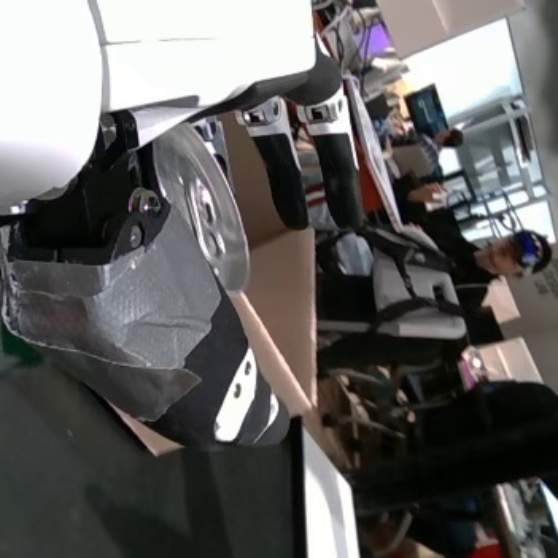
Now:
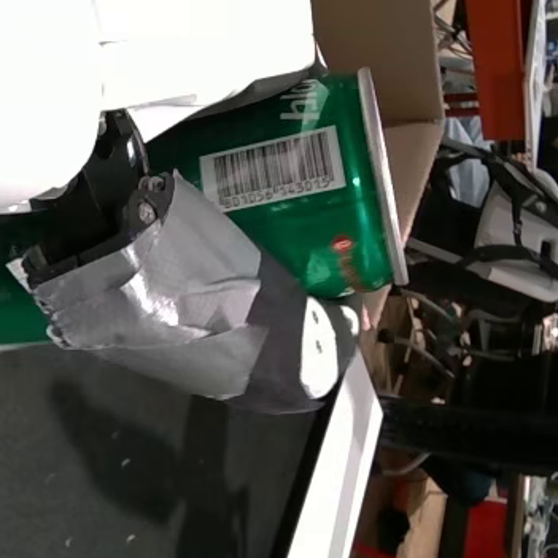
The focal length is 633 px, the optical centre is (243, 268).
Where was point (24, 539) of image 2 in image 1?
out of view
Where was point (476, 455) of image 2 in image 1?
[441, 492]
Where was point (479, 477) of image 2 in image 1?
[462, 524]
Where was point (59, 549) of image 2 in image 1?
out of view
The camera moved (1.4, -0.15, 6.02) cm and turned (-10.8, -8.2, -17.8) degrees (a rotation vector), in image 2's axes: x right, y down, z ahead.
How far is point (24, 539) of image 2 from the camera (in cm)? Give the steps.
Same point in image 1: out of view, so can't triangulate
Depth by eye ≈ 23.1 cm
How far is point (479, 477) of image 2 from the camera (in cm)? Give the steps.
Same point in image 1: (462, 524)
Lens distortion: small
Corrected for the turn = (462, 524) rotated by (10.8, 8.2, 17.8) degrees = (478, 471)
Shift in y = 471 − 477 = -6 px, too small to triangulate
Depth by eye ≈ 274.2 cm
